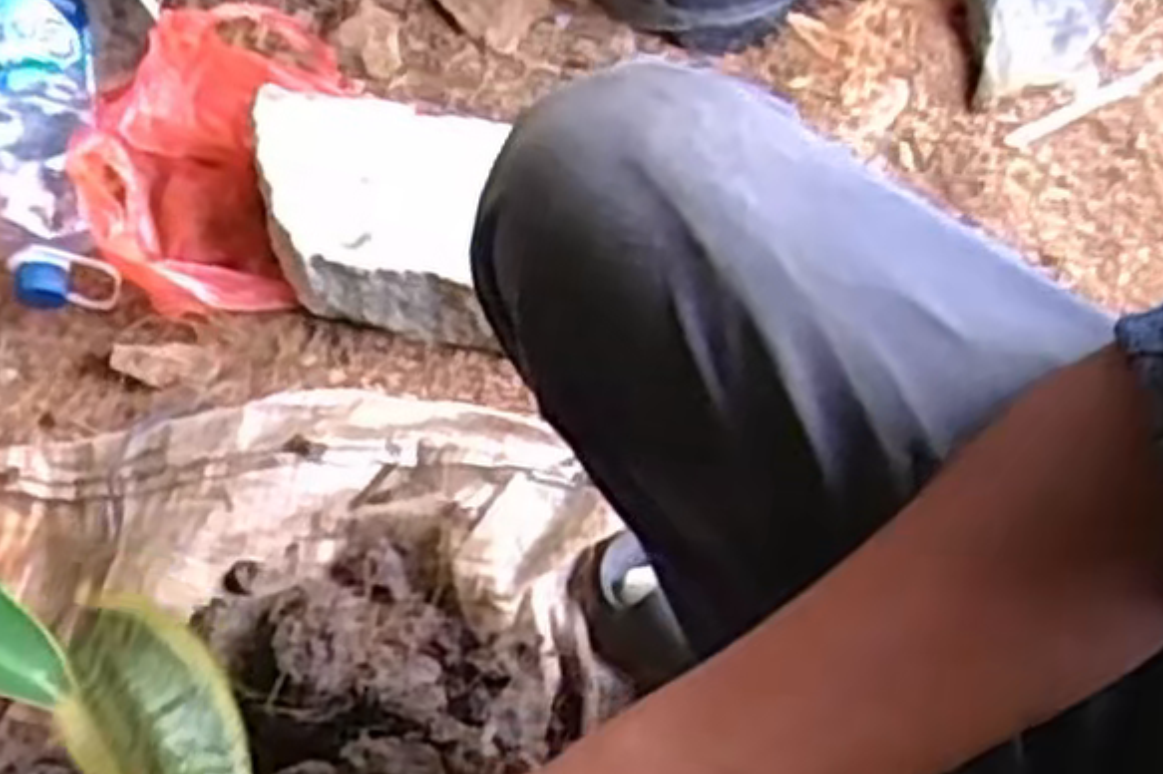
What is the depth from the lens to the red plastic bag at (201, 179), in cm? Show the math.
Opposite edges: (211, 8), (211, 317)
Real size across the view ≈ 20.2 cm
Apparent size = 317 − 8 = 309 px
Focal length ≈ 1430 px
Distance from the camera = focal length × real size ÷ apparent size = 1430 × 20.2 ÷ 309 = 93.5 cm
